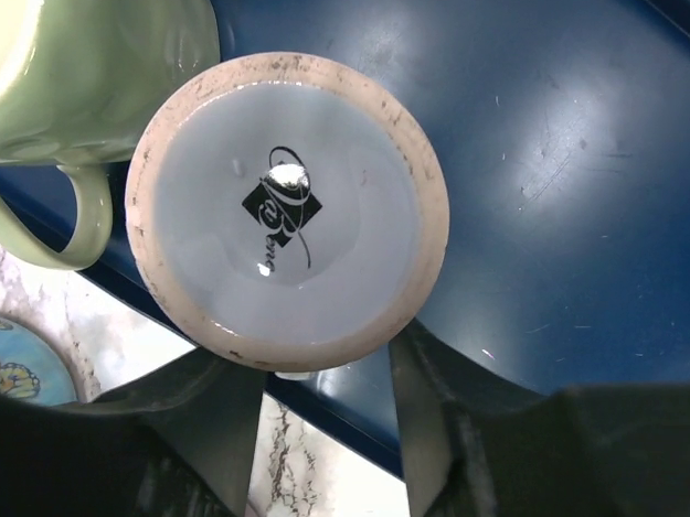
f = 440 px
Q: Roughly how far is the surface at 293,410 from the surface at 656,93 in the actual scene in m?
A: 0.197 meters
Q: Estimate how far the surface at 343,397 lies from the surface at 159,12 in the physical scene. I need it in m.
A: 0.165 meters
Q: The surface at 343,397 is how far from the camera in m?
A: 0.202 meters
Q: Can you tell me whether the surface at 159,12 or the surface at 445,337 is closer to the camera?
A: the surface at 159,12
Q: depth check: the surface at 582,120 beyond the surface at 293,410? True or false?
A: false
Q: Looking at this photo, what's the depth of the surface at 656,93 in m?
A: 0.165 meters
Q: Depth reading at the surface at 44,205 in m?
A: 0.186 meters
